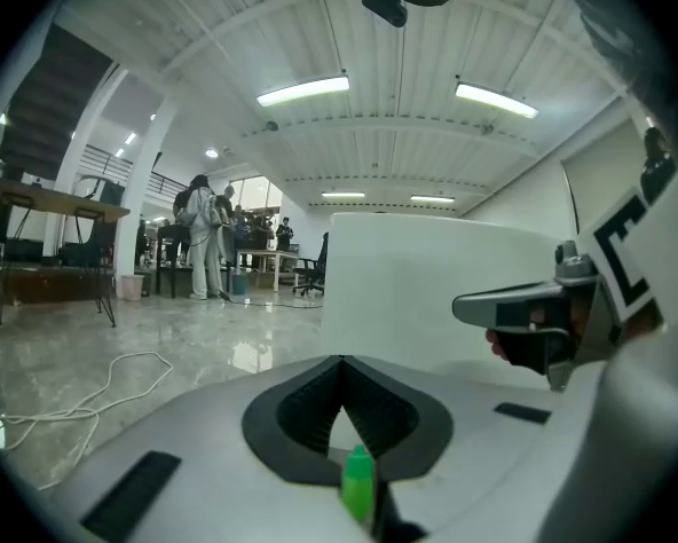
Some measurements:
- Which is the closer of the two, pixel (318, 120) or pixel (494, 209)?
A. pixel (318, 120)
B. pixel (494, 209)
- A.
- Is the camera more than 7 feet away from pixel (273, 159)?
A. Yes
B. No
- A.
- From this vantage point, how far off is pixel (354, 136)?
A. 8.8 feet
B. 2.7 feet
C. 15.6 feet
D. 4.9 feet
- A.
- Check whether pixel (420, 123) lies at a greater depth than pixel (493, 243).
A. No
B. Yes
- B.
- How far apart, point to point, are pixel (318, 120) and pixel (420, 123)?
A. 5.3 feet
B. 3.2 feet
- A.
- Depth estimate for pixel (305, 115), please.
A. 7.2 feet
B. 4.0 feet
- A.
